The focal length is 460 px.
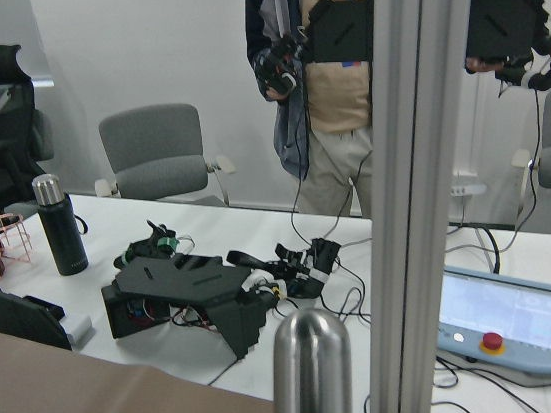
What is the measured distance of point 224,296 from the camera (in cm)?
78.0

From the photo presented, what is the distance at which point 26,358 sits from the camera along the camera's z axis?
0.712m

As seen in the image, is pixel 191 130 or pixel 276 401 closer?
pixel 276 401

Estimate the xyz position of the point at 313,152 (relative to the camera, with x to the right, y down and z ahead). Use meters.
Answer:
(0.127, -0.181, 1.546)

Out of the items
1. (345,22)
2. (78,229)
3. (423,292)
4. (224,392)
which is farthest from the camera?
(78,229)

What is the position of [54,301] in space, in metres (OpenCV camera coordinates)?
(-0.485, 0.208, 1.011)

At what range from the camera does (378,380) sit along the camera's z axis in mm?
473

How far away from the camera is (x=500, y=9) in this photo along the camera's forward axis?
0.827m

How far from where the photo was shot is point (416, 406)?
47.2 centimetres

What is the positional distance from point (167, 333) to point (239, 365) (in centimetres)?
17.4

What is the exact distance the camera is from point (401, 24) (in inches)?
12.69

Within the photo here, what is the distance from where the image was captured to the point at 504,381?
71.7 centimetres

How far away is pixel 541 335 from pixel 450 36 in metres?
0.632

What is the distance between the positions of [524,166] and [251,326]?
4.867 ft

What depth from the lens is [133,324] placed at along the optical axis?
2.907 feet

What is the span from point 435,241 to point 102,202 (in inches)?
50.71

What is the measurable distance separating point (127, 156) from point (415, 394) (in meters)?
1.853

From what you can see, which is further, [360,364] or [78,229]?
[78,229]

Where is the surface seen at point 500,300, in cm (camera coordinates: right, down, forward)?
(40.9, 17.1, 84.4)

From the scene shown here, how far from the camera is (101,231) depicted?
1.294 metres

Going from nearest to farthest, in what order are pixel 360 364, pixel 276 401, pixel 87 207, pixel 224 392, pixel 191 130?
pixel 276 401 → pixel 224 392 → pixel 360 364 → pixel 87 207 → pixel 191 130

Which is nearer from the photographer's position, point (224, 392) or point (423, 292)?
point (423, 292)

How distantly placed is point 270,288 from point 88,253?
549 mm
